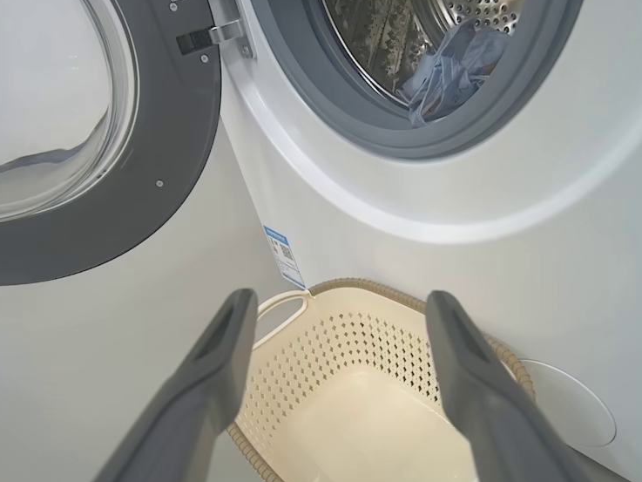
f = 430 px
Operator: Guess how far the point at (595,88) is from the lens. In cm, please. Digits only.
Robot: 26.2
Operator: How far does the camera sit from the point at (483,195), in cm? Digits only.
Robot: 37.0
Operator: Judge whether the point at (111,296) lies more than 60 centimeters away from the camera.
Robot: Yep
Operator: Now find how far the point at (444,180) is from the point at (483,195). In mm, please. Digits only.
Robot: 41
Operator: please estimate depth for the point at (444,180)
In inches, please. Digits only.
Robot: 15.6
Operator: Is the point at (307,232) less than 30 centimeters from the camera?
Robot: Nope
